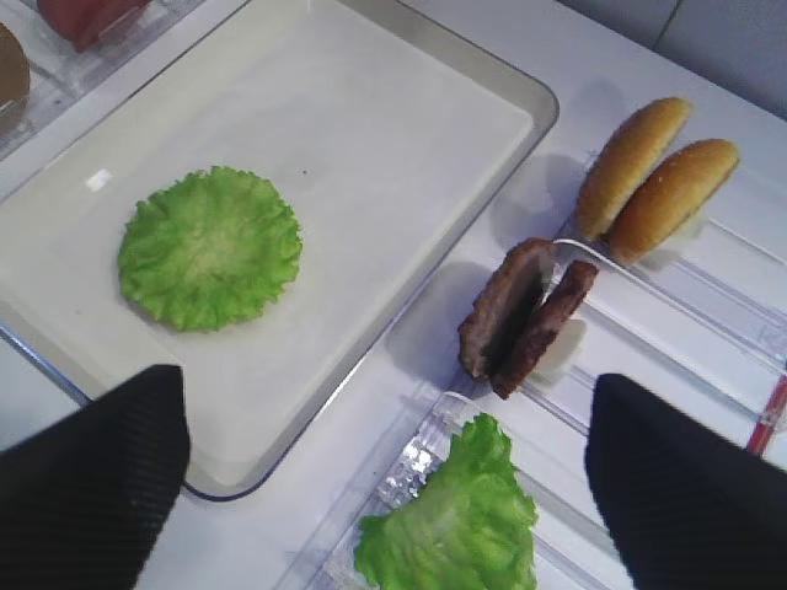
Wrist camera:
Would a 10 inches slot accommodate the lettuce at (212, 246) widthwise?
yes
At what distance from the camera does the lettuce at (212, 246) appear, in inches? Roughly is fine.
Around 15 inches.
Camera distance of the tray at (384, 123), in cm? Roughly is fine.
Somewhere near 46 centimetres.
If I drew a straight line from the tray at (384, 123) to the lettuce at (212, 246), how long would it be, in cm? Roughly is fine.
Best guess: 16 centimetres.
